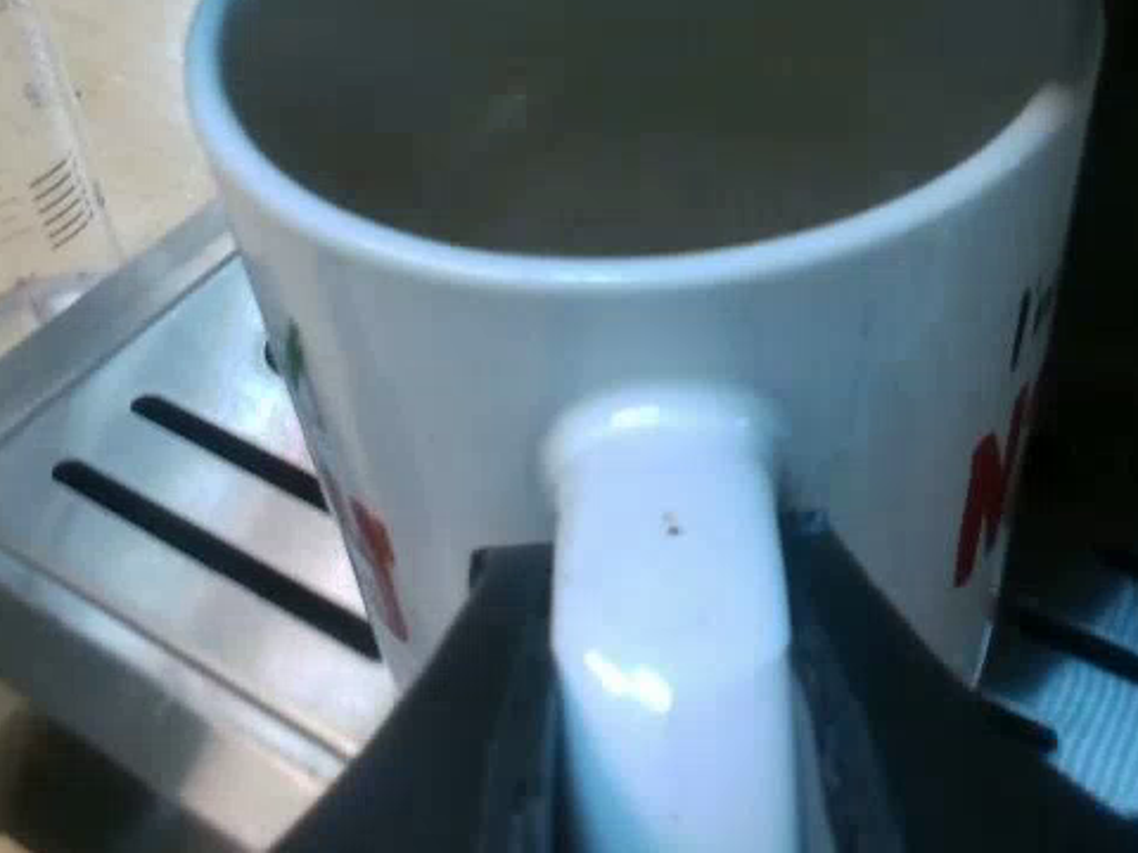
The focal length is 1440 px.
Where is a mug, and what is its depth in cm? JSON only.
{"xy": [643, 136], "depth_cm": 18.5}
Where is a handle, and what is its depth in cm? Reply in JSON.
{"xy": [669, 593], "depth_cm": 9.7}
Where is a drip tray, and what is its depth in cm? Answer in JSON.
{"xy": [131, 662], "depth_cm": 19.6}
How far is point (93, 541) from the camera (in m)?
0.210
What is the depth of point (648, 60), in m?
0.179
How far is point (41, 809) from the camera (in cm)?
20.8
